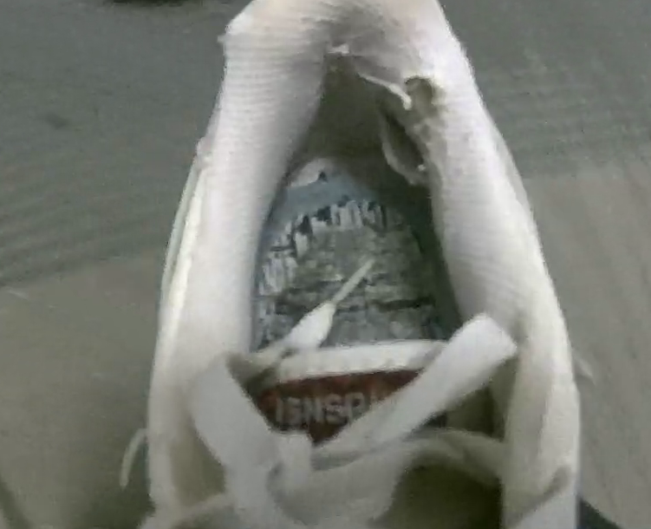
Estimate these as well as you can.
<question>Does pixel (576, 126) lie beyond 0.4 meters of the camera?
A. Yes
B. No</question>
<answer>B</answer>
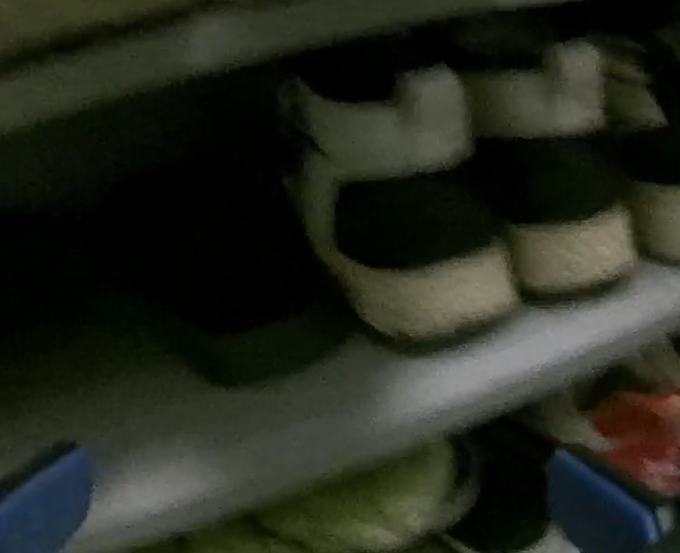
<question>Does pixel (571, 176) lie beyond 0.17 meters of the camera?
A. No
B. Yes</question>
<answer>B</answer>
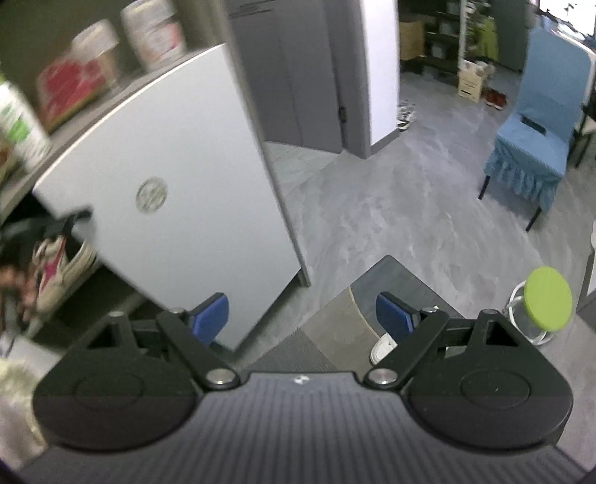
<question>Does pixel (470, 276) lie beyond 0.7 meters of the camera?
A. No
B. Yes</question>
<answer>B</answer>
